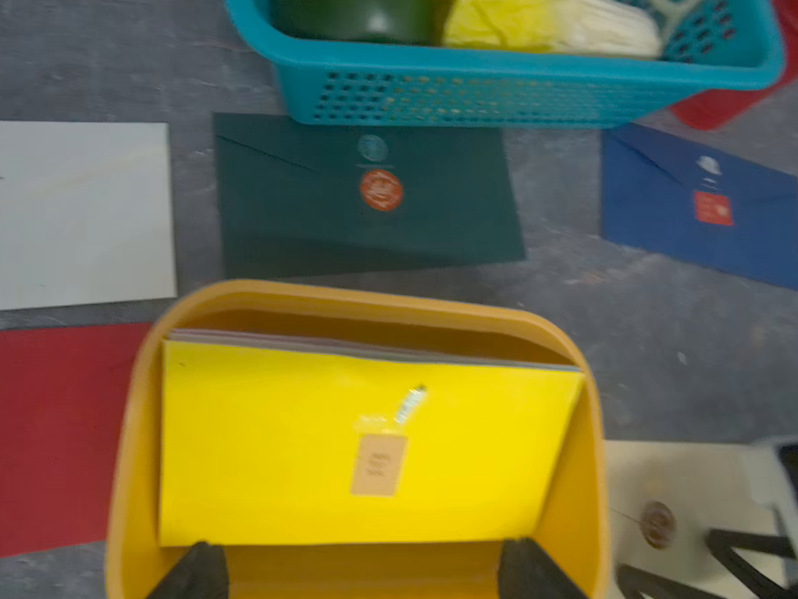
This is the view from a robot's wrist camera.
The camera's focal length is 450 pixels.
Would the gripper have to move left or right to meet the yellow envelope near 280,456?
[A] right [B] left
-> [B]
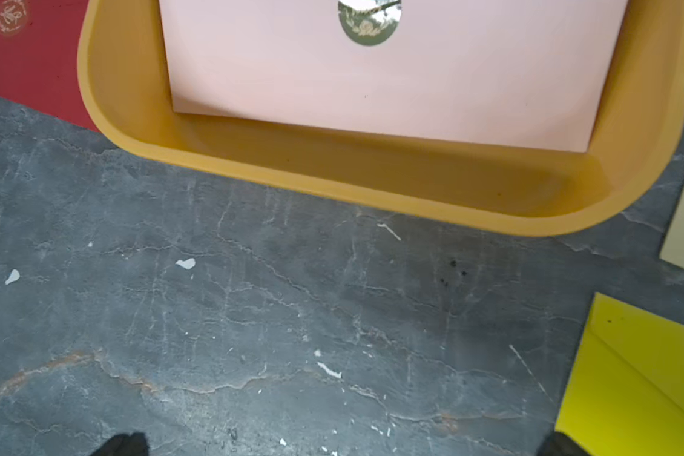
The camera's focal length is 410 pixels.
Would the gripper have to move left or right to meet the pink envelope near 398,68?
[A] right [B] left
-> [A]
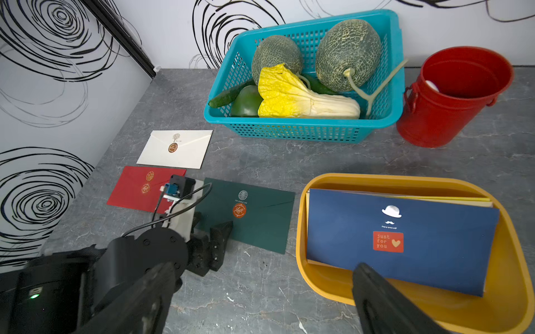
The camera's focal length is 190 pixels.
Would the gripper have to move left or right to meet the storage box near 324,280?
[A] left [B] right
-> [B]
